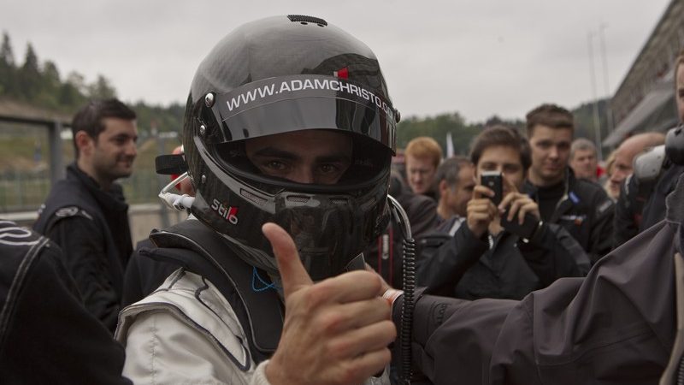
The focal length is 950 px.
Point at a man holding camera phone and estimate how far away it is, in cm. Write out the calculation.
Location: (502, 232)
Edge pixels: (493, 297), (512, 129)
Size in the image = sqrt((512 - 493)^2 + (297 - 129)^2) = 169 px
Physical size: about 56.6 cm
Distance from the camera = focal length * physical size / size in the image = 950 * 56.6 / 169 = 318.2 cm
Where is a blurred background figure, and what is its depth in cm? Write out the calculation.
Location: (95, 205)
Edge pixels: (91, 313), (100, 101)
Size in the image = sqrt((100 - 91)^2 + (313 - 101)^2) = 212 px
Physical size: about 83.9 cm
Distance from the camera = focal length * physical size / size in the image = 950 * 83.9 / 212 = 376.0 cm
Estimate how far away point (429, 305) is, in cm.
230.9
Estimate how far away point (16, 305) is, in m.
1.664
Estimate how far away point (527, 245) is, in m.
3.201
